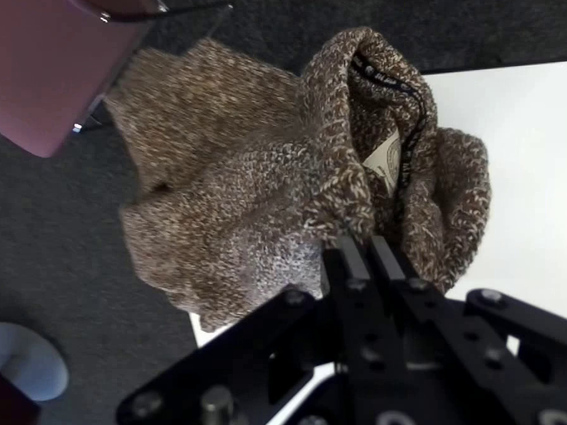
I want to know how far the spot at (93,363) is from the camera. Use centimetres. Format: JSON
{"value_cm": 184.7}
Estimate depth: the spot at (556,204). Use centimetres. Format: JSON
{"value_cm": 51.5}
Distance of the spot at (76,374) from camera < 500 cm? Format: JSON
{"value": true}
does the spot at (367,370) sit further than 4.6 cm away from the lens
Format: JSON
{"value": true}
Is it the spot at (520,380) or the spot at (33,325) that's farther from the camera? Format: JSON
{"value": "spot at (33,325)"}
